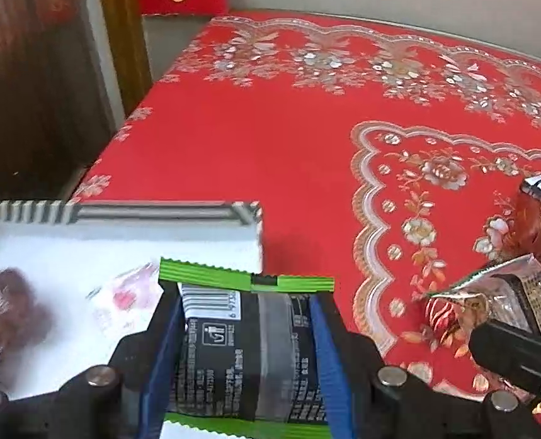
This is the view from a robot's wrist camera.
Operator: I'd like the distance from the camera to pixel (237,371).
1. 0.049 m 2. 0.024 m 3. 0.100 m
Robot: 3
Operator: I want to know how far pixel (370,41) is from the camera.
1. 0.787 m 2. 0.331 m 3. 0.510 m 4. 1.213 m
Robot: 3
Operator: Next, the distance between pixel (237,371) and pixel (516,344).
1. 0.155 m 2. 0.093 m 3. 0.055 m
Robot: 2
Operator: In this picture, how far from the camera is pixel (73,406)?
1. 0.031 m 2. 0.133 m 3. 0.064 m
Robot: 3
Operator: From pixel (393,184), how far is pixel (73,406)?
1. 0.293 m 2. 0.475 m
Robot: 1
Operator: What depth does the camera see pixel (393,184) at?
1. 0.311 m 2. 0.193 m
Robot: 1
